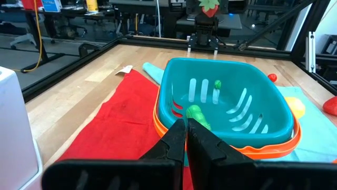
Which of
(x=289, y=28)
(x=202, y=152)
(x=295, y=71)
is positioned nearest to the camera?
(x=202, y=152)

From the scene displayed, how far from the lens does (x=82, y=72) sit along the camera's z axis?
1.545 ft

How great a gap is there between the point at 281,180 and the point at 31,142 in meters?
0.233

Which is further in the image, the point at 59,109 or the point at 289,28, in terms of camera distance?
the point at 289,28

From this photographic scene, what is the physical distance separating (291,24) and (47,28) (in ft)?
15.806

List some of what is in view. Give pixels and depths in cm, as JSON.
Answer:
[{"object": "green vegetable", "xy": [195, 114], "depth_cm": 28.8}]

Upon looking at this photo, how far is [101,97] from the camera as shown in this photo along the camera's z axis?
37.1 centimetres

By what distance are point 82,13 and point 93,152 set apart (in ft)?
6.767

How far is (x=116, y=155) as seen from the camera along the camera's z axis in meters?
0.244

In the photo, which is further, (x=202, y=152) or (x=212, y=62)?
(x=212, y=62)

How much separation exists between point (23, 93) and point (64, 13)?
6.298ft

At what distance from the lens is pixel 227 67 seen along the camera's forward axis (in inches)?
13.52

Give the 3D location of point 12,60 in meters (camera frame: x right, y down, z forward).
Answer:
(-2.344, -0.542, 2.508)

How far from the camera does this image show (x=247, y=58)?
65.4 centimetres

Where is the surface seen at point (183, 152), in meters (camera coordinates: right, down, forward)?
(0.005, 0.020, 0.062)

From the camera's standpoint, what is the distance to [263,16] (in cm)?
356.5

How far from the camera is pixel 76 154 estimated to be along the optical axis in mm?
238

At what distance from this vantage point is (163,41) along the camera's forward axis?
74.1 centimetres
